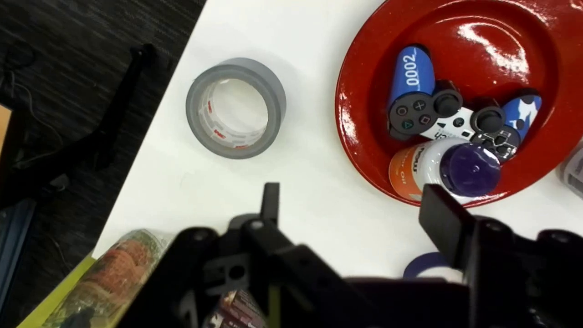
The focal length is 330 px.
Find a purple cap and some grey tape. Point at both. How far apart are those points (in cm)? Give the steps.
Purple cap: pixel (470, 164), depth ≈ 27.4 cm
Grey tape: pixel (237, 146), depth ≈ 37.4 cm
Difference in the image plane ≈ 20.8 cm
Depth difference = 37.4 - 27.4 = 10.0 cm
Straight-line distance = √(difference in the image plane² + depth difference²) = √(20.8² + 10.0²) = 23.1 cm
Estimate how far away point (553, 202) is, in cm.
40.7
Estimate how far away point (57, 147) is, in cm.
132.2
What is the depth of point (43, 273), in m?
1.61
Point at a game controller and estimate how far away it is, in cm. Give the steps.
Pixel: (428, 113)
Edge pixels: (392, 85), (523, 137)
Size in pixels = √((523 - 392)² + (137 - 85)²) = 141 px
Real size ≈ 14.1 cm
Distance = focal length × real size / size in pixels = 330 × 14.1 / 141 = 33.0 cm
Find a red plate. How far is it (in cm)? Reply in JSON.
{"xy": [504, 44], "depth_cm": 33.6}
